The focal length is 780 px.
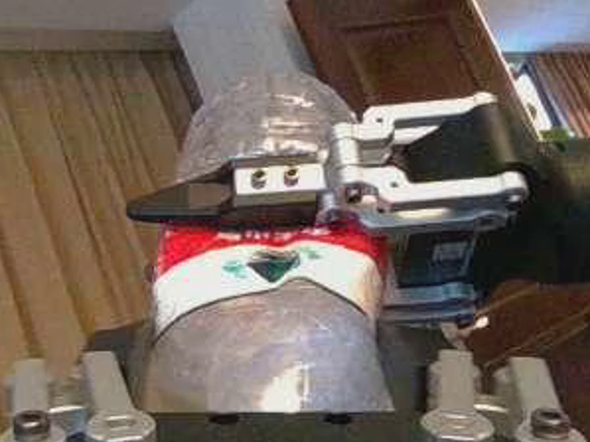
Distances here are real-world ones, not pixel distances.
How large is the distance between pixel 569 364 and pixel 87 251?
1561 millimetres

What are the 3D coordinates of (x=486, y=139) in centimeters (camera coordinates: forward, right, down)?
(23.9, 5.7, -2.5)

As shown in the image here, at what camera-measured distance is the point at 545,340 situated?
2.372 metres

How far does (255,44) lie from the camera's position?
2.503 metres

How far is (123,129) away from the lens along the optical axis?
2.955 m

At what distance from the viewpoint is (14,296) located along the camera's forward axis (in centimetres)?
240.2

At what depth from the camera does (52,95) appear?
277.3 cm

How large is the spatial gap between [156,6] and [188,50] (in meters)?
0.190

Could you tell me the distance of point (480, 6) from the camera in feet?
8.976

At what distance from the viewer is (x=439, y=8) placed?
2661 millimetres

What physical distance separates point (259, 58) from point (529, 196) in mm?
2293

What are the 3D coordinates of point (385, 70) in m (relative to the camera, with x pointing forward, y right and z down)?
(2.457, 0.283, -0.478)

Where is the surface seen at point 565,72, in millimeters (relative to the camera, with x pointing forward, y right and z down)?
(2549, 863, -482)

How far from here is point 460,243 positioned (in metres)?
0.262

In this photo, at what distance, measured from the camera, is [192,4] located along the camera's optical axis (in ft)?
8.771

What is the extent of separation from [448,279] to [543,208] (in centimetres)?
4.3
